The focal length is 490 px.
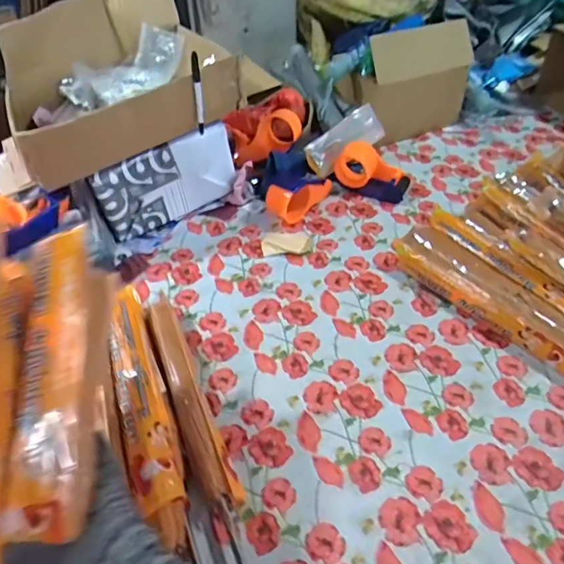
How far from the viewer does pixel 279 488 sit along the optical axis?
0.557 meters

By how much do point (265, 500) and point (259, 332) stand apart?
0.247m

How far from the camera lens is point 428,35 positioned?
43.87 inches

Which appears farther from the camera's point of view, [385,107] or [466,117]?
[385,107]

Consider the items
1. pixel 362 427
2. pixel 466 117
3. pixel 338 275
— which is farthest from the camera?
pixel 466 117

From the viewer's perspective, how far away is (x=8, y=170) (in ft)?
2.718

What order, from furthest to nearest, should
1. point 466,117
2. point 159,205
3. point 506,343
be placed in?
point 466,117 > point 159,205 > point 506,343

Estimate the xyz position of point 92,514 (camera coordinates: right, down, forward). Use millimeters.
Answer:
(-132, 162, 340)

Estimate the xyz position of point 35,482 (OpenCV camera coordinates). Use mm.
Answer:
(-167, 137, 331)

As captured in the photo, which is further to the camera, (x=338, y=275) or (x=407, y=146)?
(x=407, y=146)

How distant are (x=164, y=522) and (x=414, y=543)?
0.852 feet

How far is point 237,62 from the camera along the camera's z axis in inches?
30.47

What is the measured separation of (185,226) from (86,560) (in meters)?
0.689

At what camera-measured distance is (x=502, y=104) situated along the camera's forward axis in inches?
48.00

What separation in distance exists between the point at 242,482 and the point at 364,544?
0.148 metres

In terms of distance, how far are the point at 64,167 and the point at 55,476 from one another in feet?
1.798

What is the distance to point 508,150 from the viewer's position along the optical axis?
3.493 ft

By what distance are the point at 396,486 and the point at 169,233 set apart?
0.593m

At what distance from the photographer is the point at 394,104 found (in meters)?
1.245

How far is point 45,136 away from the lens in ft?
2.334

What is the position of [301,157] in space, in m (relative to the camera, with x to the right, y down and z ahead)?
(0.040, -0.256, 1.003)

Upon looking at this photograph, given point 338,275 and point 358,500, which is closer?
point 358,500

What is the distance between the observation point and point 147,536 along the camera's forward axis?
0.325 meters
